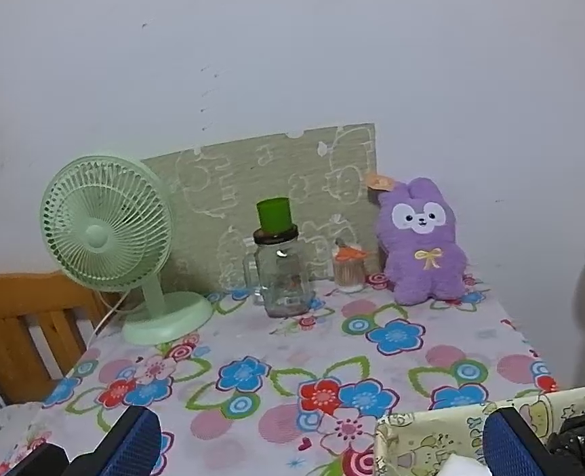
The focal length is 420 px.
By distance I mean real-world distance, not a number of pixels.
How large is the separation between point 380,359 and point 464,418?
250 millimetres

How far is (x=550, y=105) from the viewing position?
0.678 meters

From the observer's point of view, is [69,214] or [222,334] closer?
[69,214]

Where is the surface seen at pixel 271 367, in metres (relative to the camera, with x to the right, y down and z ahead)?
(-0.030, 0.174, 0.546)

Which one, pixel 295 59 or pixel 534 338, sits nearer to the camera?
pixel 295 59

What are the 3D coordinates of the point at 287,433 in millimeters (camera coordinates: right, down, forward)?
(-8, 212, 420)

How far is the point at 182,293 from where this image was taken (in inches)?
31.30

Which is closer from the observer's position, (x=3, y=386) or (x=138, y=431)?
(x=138, y=431)

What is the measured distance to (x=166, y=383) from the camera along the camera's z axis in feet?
1.798

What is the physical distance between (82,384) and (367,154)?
24.54 inches

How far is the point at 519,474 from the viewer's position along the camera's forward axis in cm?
7.8

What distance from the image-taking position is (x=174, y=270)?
0.828 metres

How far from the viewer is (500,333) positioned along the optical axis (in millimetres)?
525

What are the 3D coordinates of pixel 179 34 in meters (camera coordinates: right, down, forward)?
(-0.210, -0.381, 0.690)

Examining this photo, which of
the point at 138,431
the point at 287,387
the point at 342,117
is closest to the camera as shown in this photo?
the point at 138,431

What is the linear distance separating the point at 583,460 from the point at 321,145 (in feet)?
2.092

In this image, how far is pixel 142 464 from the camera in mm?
92

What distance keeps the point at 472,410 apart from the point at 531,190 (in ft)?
2.007

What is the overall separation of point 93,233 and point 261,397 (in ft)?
1.076

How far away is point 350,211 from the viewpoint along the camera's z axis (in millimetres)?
774

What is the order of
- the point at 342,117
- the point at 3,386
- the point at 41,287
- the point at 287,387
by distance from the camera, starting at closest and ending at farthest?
1. the point at 287,387
2. the point at 342,117
3. the point at 41,287
4. the point at 3,386

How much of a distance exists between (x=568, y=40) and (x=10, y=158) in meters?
1.187

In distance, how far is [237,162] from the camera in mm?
759
